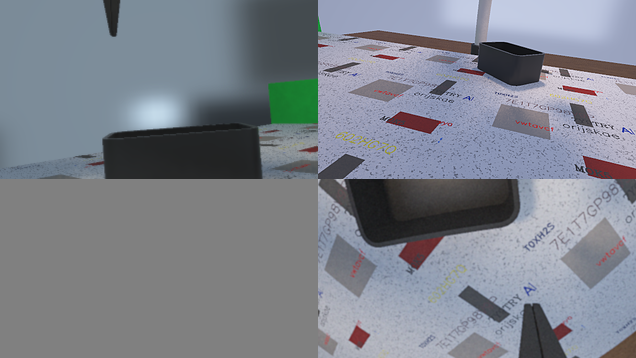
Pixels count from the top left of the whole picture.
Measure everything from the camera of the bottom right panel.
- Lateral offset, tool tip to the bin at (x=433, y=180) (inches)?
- Left: 4.2 in
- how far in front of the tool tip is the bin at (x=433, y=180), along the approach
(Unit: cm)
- About 22.2 cm
